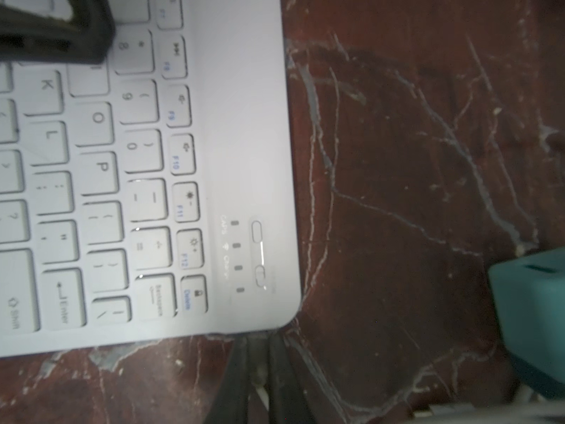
Operator: How far back from the lens is pixel (325, 100)? [inches]
Robot: roughly 3.8 inches
Operator: How far is pixel (219, 177) from me, looking through this camera? [inches]
Robot: roughly 3.4 inches
Operator: Find the real distance, not the image one, between pixel (219, 177) and pixel (293, 90). [inches]
Robot: roughly 1.7 inches
Operator: How much distance lies between pixel (382, 153) and pixel (325, 100), point to point? [inches]
Robot: roughly 1.2 inches
Operator: How far is pixel (224, 263) away from pixel (309, 386)? [inches]
Robot: roughly 2.4 inches
Operator: What's the range from the camera to pixel (382, 153)? [inches]
Robot: roughly 4.0 inches
Operator: Where along the depth axis is pixel (446, 394), counting from the camera? [inches]
Robot: roughly 4.4 inches
